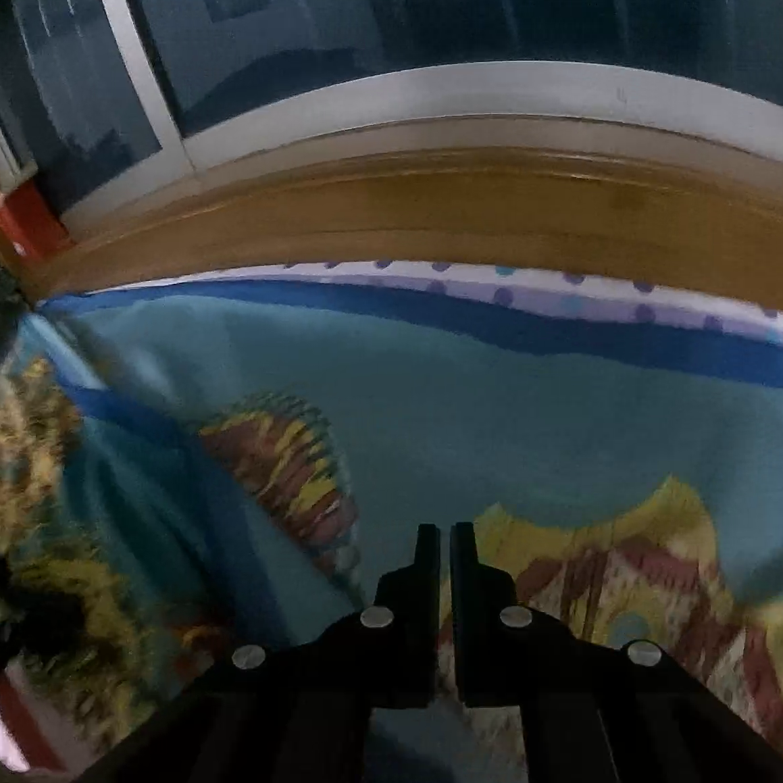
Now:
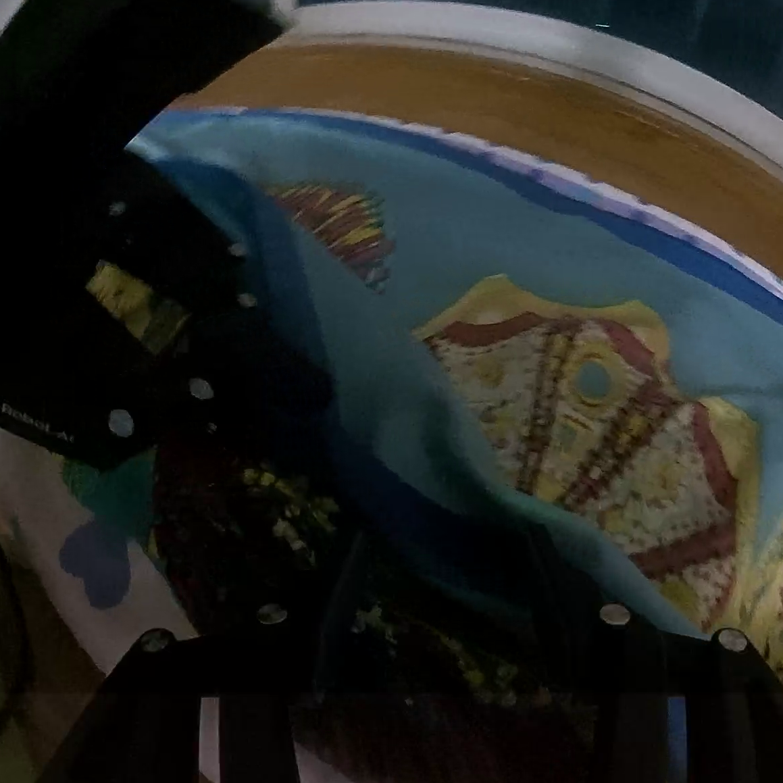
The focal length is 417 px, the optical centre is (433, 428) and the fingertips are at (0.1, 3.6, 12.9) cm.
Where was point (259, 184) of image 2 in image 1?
[193, 420]
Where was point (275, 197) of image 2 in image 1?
[212, 439]
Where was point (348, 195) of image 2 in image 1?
[289, 421]
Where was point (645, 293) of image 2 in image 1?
[676, 455]
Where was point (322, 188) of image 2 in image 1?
[259, 414]
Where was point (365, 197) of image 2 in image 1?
[307, 422]
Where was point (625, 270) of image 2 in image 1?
[645, 424]
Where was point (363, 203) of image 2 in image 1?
[307, 434]
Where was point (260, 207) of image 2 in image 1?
[203, 474]
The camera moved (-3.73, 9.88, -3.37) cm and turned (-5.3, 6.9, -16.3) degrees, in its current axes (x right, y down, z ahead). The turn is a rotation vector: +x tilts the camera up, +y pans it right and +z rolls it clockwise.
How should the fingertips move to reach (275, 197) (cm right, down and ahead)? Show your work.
Same point in image 1: (212, 439)
Lens distortion: too large to triangulate
Depth by eye: about 21.5 cm
Right of the camera: about -9.8 cm
Down from the camera: about -14.3 cm
Offset = (right, down, depth) - fingertips = (-9.8, -14.3, 21.5) - (0.1, 3.6, 12.9) = (-9.9, -17.9, 8.6) cm
Between the fingers? no
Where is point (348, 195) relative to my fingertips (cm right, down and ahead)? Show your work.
Same point in image 1: (289, 421)
Lens distortion: too large to triangulate
Depth by eye: about 21.4 cm
Right of the camera: about -5.0 cm
Down from the camera: about -13.7 cm
Offset = (right, down, depth) - fingertips = (-5.0, -13.7, 21.4) - (0.1, 3.6, 12.9) = (-5.1, -17.3, 8.5) cm
Between the fingers? no
